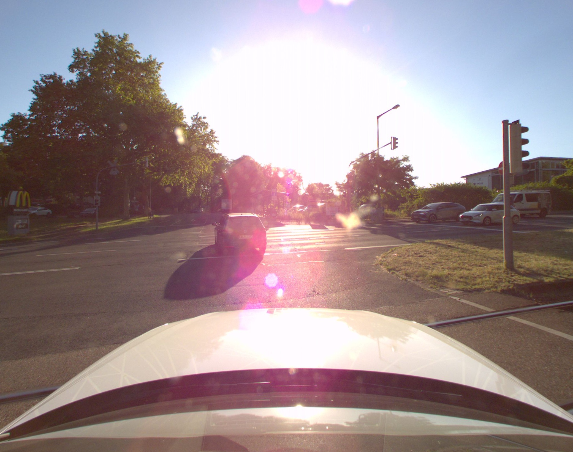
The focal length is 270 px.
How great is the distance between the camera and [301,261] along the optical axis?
8.12 metres

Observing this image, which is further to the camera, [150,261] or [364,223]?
[364,223]

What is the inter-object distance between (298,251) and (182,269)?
4.26 meters

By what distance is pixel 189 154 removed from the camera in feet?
104

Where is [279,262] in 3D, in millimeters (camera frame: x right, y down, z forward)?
(-224, 1050, 8063)

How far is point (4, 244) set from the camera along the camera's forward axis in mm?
17649

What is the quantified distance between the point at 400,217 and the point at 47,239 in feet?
102

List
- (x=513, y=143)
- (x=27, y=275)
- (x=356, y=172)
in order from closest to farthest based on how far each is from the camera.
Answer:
(x=513, y=143) < (x=27, y=275) < (x=356, y=172)

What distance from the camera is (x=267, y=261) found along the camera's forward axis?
27.7ft

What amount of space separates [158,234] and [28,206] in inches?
444

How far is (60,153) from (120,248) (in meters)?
20.9

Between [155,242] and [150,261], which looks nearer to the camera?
[150,261]

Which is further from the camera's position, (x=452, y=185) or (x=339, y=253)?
(x=452, y=185)

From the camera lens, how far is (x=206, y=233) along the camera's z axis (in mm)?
19314

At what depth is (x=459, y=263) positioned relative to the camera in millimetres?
6805

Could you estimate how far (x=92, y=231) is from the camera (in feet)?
76.7

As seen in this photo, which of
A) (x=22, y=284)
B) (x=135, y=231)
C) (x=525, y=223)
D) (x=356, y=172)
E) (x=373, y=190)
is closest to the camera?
(x=22, y=284)

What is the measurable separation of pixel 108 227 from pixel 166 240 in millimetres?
14554

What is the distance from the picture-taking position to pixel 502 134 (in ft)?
19.1

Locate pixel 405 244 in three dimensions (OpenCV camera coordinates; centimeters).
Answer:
(499, 75, 1130)

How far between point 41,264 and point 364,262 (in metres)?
10.7

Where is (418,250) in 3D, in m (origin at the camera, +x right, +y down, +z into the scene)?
(4.57, 0.82, 9.36)

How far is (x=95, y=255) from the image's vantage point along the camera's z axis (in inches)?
437
